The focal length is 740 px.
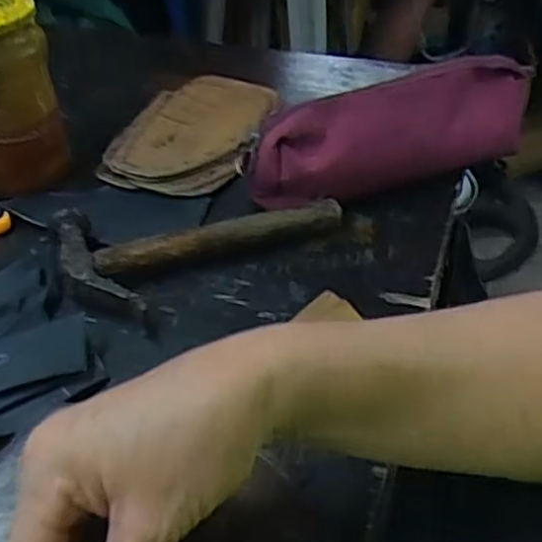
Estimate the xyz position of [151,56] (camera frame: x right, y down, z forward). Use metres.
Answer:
(-0.113, -0.202, 0.719)

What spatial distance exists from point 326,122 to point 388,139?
4.9cm

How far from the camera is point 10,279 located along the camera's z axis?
46.5 centimetres

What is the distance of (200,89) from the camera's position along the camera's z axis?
667 millimetres

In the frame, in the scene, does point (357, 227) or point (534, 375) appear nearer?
point (534, 375)

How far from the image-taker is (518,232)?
5.607 feet

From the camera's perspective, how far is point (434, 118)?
0.547 metres

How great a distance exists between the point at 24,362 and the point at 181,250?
0.126 metres

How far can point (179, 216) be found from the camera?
0.545 m

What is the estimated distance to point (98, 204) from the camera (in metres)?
0.548

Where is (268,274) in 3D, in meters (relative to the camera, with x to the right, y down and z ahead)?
(-0.002, 0.003, 0.480)

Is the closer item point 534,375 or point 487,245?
point 534,375

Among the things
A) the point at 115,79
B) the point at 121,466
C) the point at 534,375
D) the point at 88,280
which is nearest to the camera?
the point at 121,466

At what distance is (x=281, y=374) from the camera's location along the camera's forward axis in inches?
10.47

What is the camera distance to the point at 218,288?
1.560 feet

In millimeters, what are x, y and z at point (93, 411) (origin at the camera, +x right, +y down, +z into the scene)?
(-63, 50, 260)

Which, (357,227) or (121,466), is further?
(357,227)

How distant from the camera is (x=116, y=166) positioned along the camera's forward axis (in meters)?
0.569

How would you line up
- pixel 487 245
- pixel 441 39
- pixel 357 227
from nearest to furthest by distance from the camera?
pixel 357 227 → pixel 487 245 → pixel 441 39

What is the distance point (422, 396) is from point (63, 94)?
54.9 cm

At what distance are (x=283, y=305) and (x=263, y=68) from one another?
350 mm
